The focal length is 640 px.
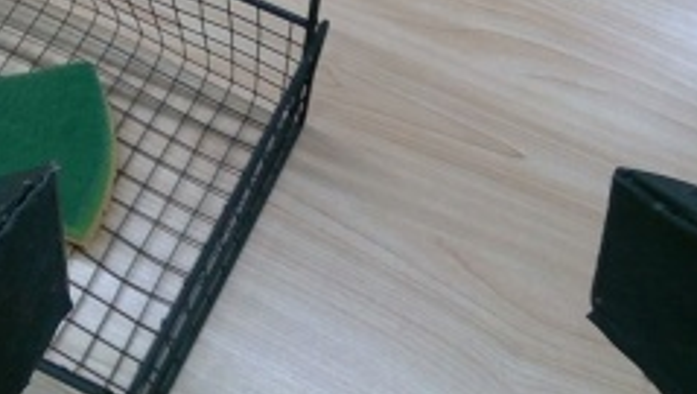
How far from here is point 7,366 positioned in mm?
74

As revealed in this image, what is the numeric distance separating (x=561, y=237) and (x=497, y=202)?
31 mm

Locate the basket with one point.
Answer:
(240, 229)

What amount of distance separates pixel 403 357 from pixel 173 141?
0.134 m

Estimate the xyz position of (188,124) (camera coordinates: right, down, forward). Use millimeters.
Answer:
(-74, -33, 283)

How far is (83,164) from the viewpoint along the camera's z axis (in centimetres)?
24.1

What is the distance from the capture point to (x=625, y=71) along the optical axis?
33.9 cm

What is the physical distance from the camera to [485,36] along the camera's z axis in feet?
1.092

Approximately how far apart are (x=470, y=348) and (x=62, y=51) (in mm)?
227

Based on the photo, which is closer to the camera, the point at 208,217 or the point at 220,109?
the point at 208,217

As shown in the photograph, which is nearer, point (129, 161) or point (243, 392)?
point (243, 392)

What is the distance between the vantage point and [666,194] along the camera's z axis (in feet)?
0.283

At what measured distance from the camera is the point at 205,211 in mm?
269

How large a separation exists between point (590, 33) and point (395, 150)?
5.22 inches

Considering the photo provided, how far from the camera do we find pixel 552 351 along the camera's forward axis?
0.273m

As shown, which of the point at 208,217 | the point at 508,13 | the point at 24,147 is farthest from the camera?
the point at 508,13

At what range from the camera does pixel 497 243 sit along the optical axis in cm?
28.8

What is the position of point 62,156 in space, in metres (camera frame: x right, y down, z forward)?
(-0.114, -0.016, 0.241)
